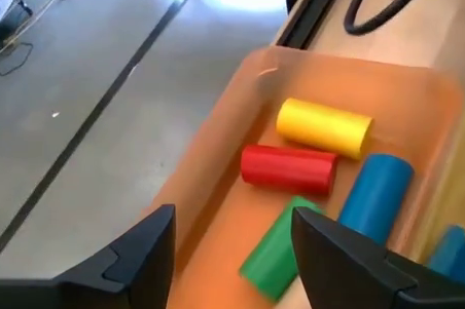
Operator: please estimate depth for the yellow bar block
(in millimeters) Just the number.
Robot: 224
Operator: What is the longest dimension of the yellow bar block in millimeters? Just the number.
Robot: 59
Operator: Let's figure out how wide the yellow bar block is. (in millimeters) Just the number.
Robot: 29
